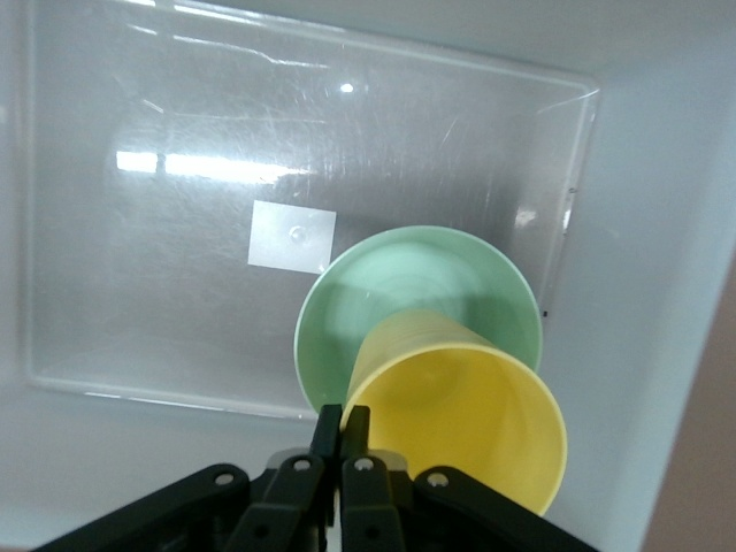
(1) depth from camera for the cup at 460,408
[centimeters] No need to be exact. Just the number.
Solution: 22
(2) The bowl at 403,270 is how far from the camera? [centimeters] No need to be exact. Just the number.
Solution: 24
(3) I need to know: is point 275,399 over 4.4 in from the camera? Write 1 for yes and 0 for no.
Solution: 1
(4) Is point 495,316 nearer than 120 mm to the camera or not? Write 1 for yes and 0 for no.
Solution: 0
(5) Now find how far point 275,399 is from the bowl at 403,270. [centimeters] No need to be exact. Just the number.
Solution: 11
